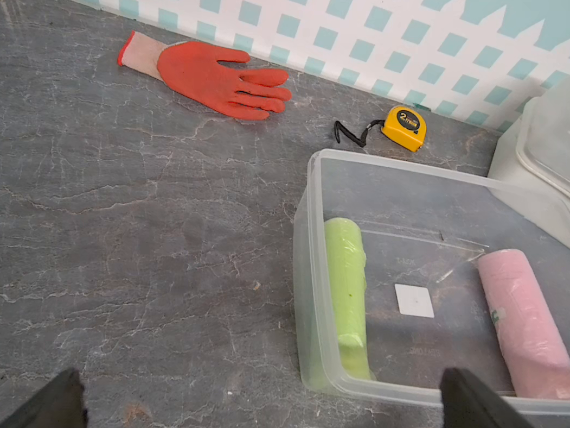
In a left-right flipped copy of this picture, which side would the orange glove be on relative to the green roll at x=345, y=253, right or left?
Right
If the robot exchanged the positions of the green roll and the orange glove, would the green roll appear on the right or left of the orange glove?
Left
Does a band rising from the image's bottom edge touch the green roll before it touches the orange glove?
Yes
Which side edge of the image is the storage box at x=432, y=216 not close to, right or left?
Left
